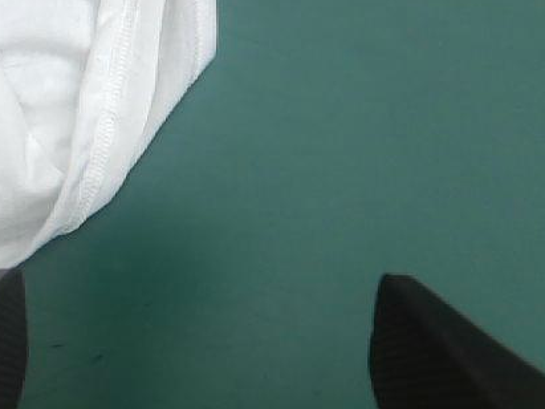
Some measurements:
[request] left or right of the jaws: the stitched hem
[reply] Left.
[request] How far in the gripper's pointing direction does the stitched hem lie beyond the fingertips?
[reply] 18.2 cm.
